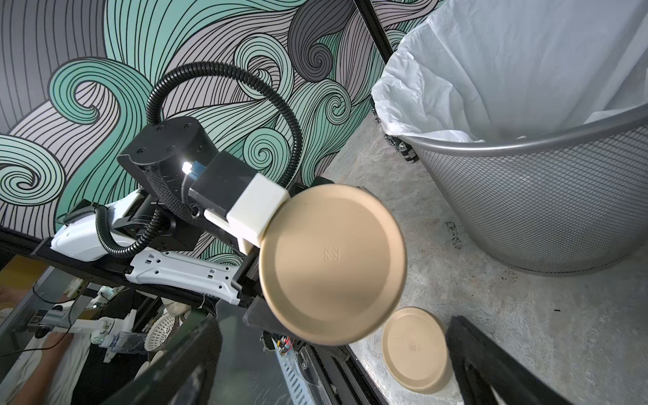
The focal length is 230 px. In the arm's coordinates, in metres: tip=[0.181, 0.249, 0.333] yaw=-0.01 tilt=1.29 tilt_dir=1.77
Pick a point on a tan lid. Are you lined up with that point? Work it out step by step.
Tan lid: pixel (331, 258)
Where the gripper would land if it went straight down: (355, 341)
Error right in the picture ≈ -0.001 m
Error up in the picture ≈ 0.034 m
Picture right, in the arm's axes = (cos(yaw), sin(yaw)) = (cos(-0.01), sin(-0.01)) = (1.000, -0.010)
Picture up, in the arm's axes = (-sin(yaw), cos(yaw)) = (0.010, 1.000)
Move = error right * picture right + error up * picture up = -0.001 * (1.000, -0.010) + 0.034 * (0.010, 1.000) = (-0.001, 0.034) m
New position = tip + move = (0.181, 0.249) + (-0.001, 0.034) = (0.180, 0.283) m
Length of the move = sqrt((-0.001)^2 + 0.034^2) = 0.034 m
Lined up (within 0.02 m)? 0.034 >= 0.02, so no
